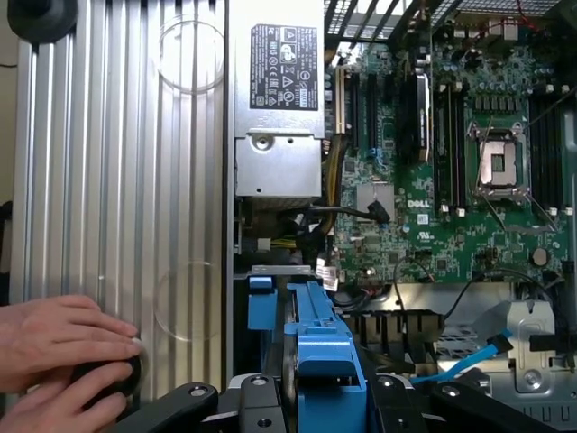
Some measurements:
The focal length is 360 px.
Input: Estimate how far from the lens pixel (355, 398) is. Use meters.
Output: 0.095
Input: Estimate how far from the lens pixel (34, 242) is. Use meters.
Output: 0.405
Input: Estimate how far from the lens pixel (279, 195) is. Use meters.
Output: 0.259
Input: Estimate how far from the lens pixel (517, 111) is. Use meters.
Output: 0.433
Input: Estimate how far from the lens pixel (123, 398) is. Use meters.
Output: 0.337
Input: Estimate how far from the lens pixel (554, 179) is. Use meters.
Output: 0.432
